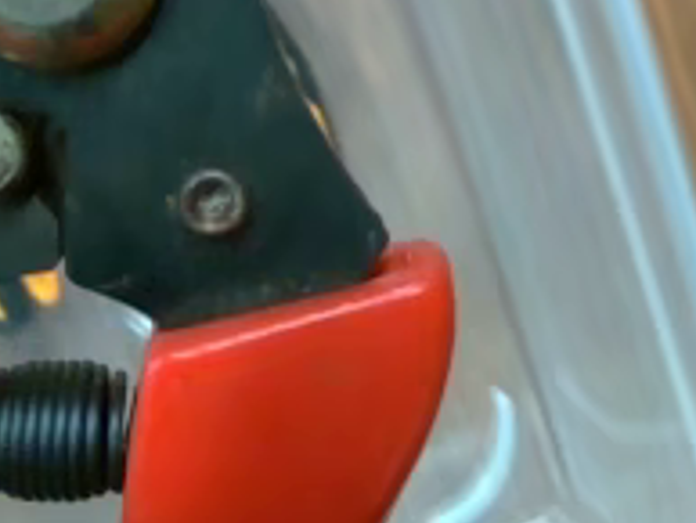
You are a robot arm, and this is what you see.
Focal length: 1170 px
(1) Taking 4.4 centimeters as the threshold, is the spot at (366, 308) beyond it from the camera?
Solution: yep
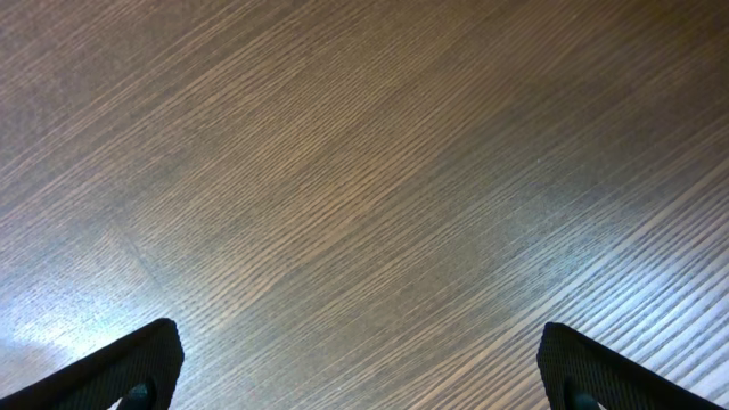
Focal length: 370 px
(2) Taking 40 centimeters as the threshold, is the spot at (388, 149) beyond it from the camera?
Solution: nope
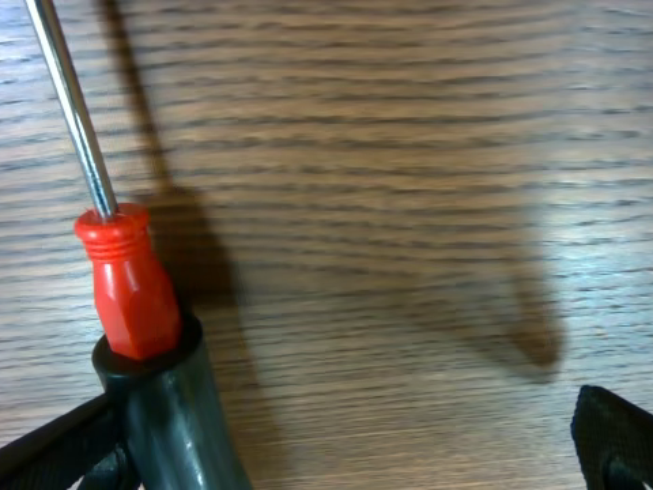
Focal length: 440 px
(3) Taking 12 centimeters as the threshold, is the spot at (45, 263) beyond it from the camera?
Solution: nope
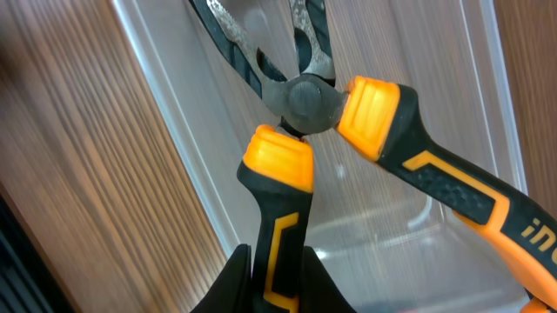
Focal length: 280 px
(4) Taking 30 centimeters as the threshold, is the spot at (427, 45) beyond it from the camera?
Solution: nope
